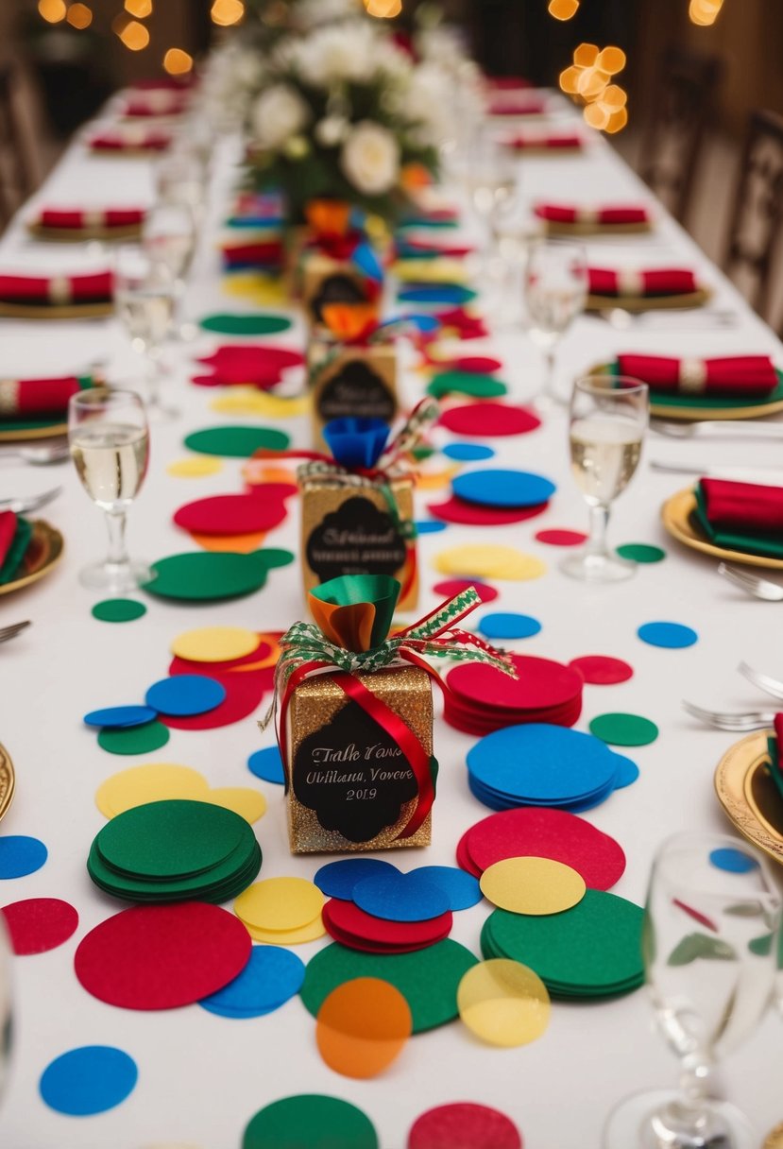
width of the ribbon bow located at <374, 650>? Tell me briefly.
Somewhere near 0.14 meters.
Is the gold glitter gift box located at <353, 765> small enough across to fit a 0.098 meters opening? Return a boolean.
true
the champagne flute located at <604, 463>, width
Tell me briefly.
Close to 0.05 meters.
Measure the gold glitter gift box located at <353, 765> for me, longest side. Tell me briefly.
around 0.11 meters
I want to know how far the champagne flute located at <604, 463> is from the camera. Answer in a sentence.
It's roughly 1.55 meters from the lens.
